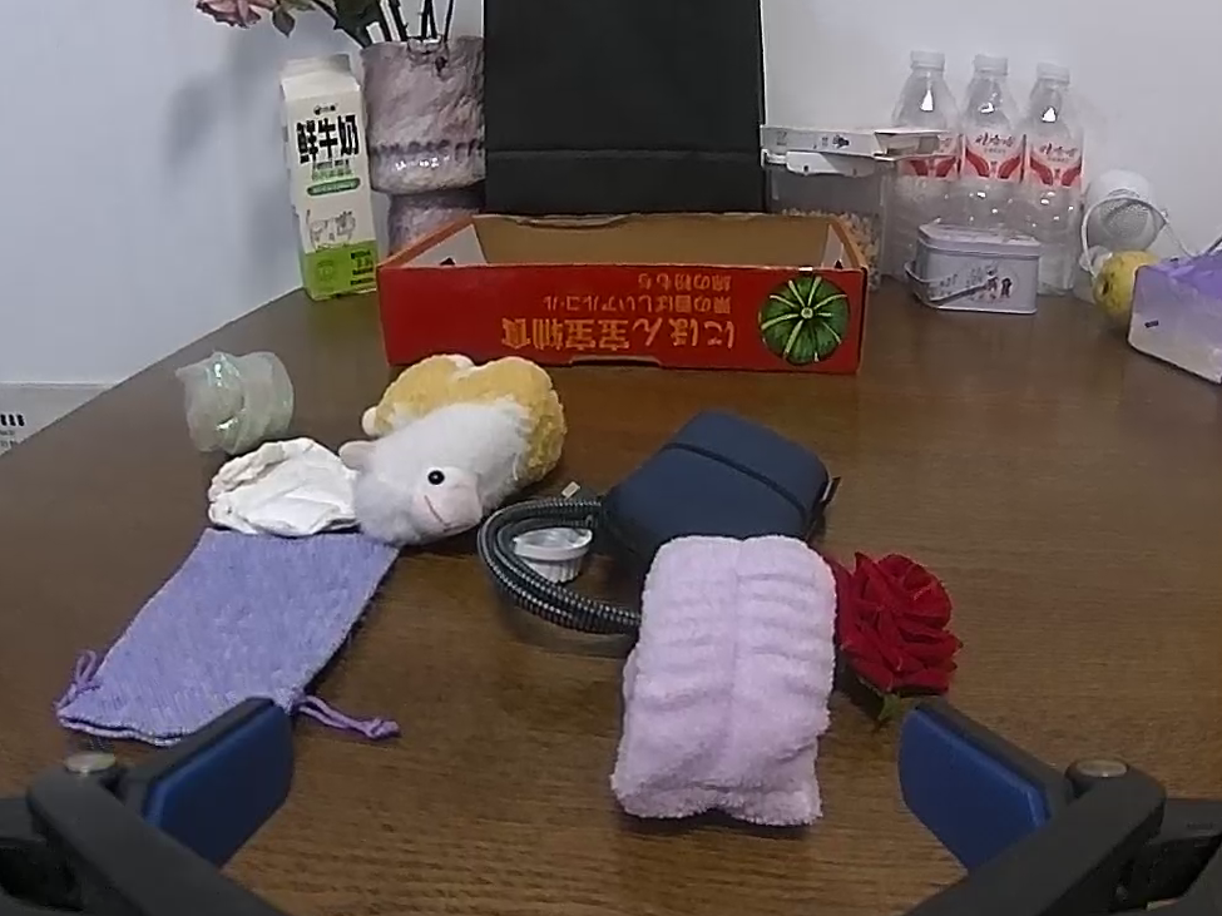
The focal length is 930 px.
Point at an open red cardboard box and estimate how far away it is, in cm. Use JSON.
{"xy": [623, 311], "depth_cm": 59.9}
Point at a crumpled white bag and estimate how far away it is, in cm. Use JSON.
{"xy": [278, 486], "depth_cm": 43.8}
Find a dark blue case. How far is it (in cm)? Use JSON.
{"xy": [717, 486], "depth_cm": 35.3}
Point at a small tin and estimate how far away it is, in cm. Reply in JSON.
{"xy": [974, 267], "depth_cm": 73.6}
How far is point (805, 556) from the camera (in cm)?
26.2
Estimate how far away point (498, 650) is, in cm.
33.3
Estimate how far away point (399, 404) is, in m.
0.456
